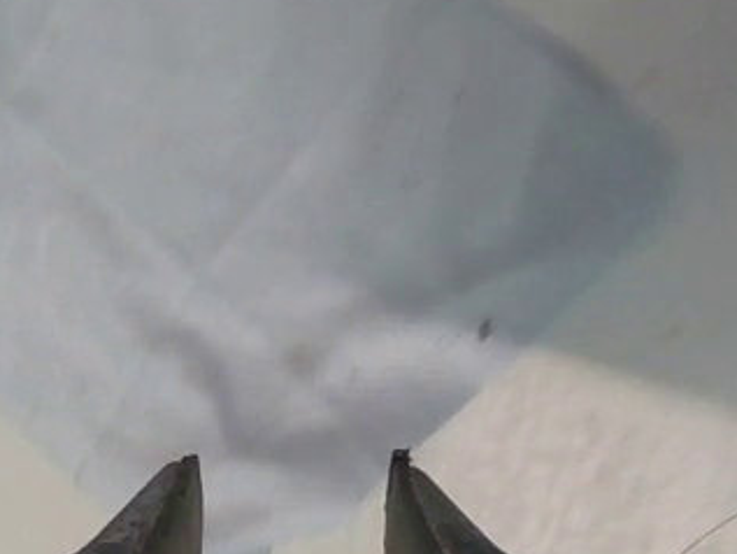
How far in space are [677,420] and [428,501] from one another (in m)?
0.064

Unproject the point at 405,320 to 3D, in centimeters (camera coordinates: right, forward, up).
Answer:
(0.6, 18.4, -0.8)

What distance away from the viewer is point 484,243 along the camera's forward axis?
0.577 feet

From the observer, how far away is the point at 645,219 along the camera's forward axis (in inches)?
6.54

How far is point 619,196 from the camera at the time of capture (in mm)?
167

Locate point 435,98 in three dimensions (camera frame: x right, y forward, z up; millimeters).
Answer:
(11, 173, 29)

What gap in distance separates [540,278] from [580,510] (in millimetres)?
43

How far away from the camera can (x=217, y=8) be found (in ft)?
0.601

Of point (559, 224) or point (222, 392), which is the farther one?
point (222, 392)

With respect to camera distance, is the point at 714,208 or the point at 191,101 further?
the point at 191,101

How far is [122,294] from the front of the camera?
0.669 ft

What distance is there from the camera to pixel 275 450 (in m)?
0.199

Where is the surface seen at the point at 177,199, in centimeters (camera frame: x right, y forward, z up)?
(-3.7, 19.4, 1.5)

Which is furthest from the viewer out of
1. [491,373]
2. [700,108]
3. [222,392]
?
[222,392]

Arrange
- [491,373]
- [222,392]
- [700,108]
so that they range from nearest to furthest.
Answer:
[700,108]
[491,373]
[222,392]

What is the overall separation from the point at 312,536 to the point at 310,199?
0.225 feet

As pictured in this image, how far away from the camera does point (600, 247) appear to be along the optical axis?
16.9cm

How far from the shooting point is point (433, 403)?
18.6 cm

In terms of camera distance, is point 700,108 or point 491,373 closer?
point 700,108

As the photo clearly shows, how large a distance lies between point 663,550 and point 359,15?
10.7 centimetres

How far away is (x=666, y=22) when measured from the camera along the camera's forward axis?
6.26 inches

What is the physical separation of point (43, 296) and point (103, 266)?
18mm

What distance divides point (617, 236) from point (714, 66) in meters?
0.029
